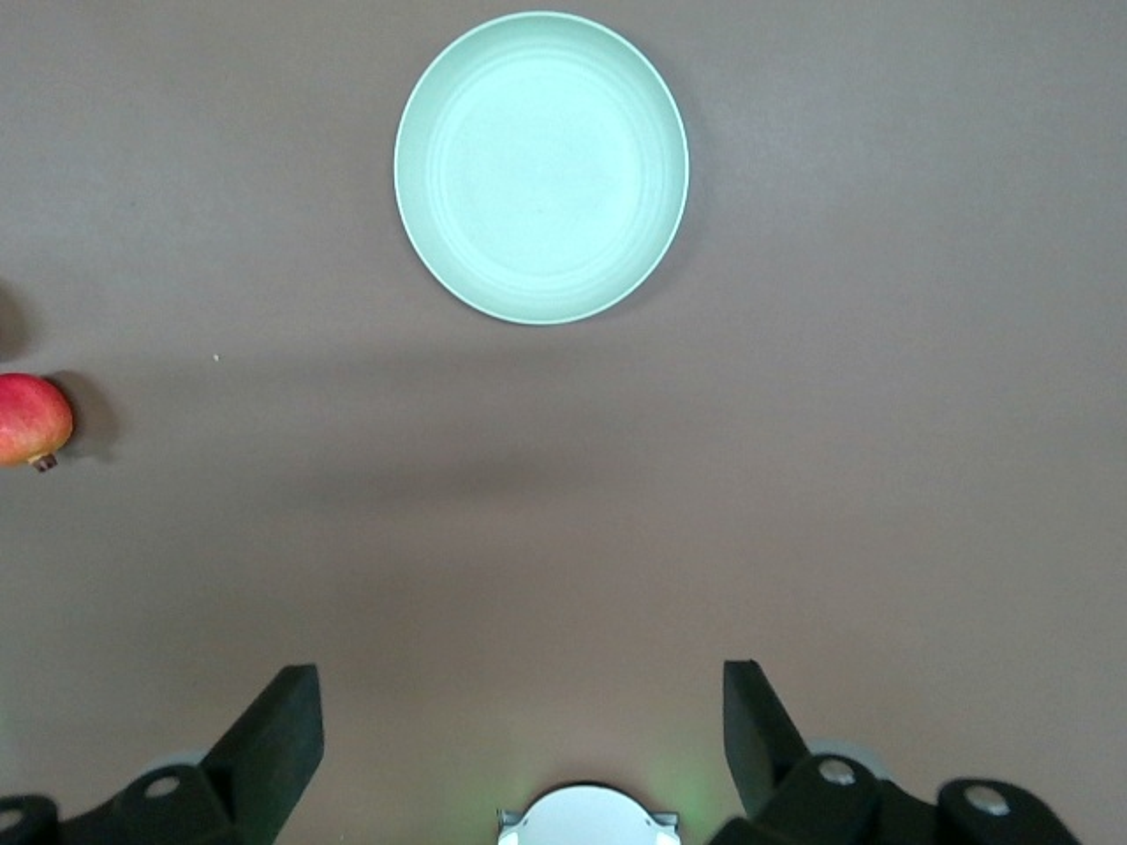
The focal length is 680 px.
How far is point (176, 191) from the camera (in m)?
0.560
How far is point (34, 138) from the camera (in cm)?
55.6
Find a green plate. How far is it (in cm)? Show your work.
Position in the image: (541, 150)
Opposite edges: (395, 168), (687, 168)
Size in pixels = 687 - 395 = 292 px
Actual size ≈ 22.4 cm
Distance = focal length × actual size / size in pixels = 680 × 22.4 / 292 = 52.2 cm
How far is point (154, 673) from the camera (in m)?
0.691
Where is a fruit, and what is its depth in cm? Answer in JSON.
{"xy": [37, 421], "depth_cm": 56.7}
